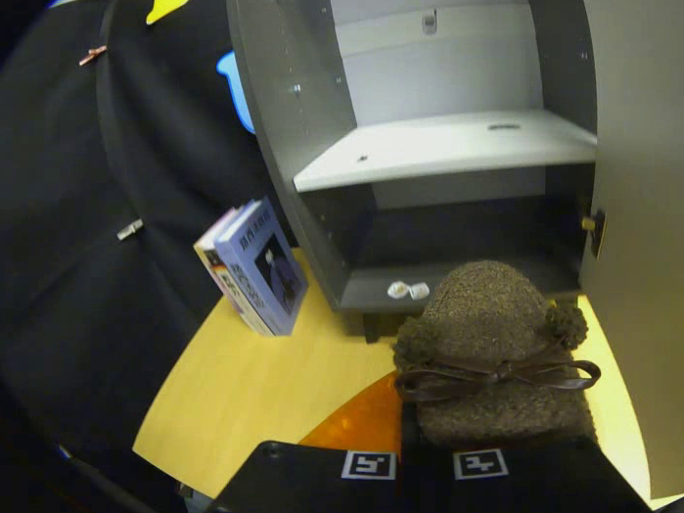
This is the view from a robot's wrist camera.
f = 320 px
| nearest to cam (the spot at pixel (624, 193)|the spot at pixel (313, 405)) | spot at pixel (624, 193) |
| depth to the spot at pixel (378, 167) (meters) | 0.303 |
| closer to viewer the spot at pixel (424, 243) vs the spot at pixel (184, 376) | spot at pixel (424, 243) |
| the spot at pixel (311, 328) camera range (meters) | 0.601 |
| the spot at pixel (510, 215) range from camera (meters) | 0.487 |
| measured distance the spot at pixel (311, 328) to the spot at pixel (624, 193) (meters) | 0.552 |
